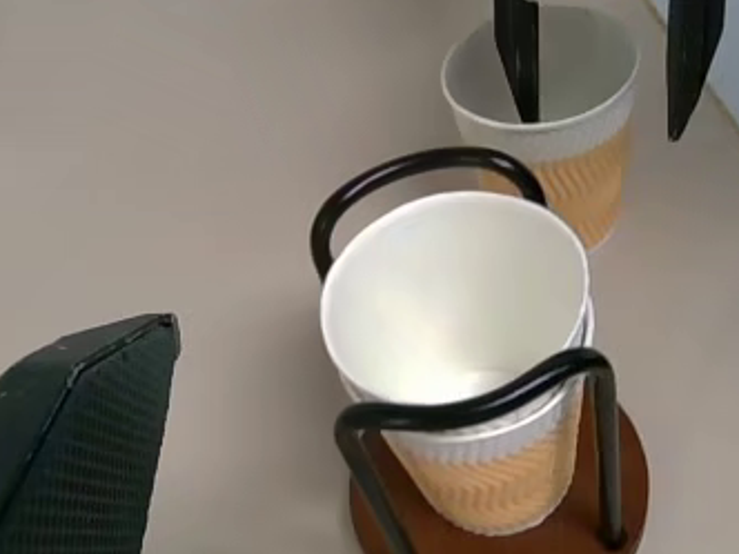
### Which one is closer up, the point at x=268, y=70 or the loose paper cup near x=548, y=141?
Between the point at x=268, y=70 and the loose paper cup near x=548, y=141, the one more in the foreground is the loose paper cup near x=548, y=141.

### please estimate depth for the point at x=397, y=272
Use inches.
From the viewpoint of this photo, the point at x=397, y=272 is 10.6in away.

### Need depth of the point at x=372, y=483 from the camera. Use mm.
In this image, the depth of the point at x=372, y=483 is roughly 244mm.

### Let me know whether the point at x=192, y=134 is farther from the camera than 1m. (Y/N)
N

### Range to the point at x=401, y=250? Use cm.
From the lens, the point at x=401, y=250 is about 26.6cm away.

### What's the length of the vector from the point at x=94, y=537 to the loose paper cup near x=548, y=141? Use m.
Going straight from the point at x=94, y=537 to the loose paper cup near x=548, y=141 covers 0.268m.

